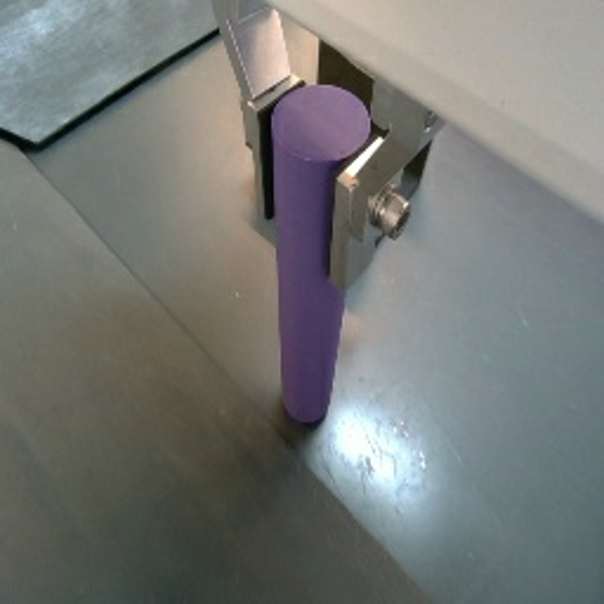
(1) how far away is the spot at (442, 350) from the camera in this shot
[centimeters] A rough figure will do. Just the number.
Solution: 27
(2) which one is more distant the spot at (348, 310) or the spot at (220, 199)
Solution: spot at (220, 199)
(3) Distance from the spot at (104, 213) to the spot at (348, 310), in centimeters? A rough figure will do. Just the number.
Solution: 22
(4) between the spot at (303, 314) and the spot at (104, 213) which is further from camera
Solution: spot at (104, 213)
(5) does the spot at (428, 409) sit further than 51 cm away from the lens
Solution: No
(6) Give me the range from the camera to the spot at (437, 206). [centimeters] A rough figure will do. Just the number.
Solution: 33
